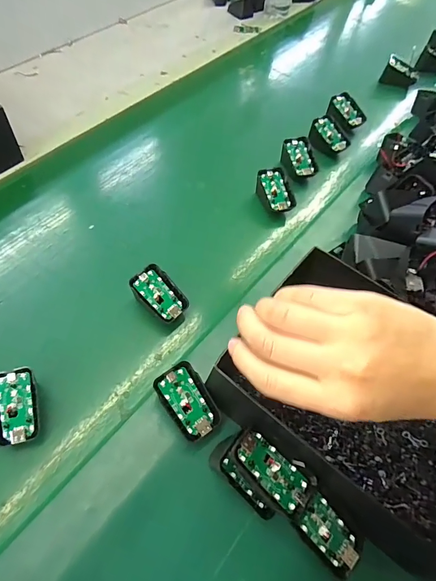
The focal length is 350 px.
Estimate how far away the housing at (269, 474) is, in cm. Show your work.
Edge pixels: (237, 440), (306, 502)
Real size ≈ 7.7 cm
Apparent size = √((306 - 237)² + (502 - 440)²) = 93 px
Distance = focal length · real size / apparent size = 350 · 7.7 / 93 = 29.0 cm
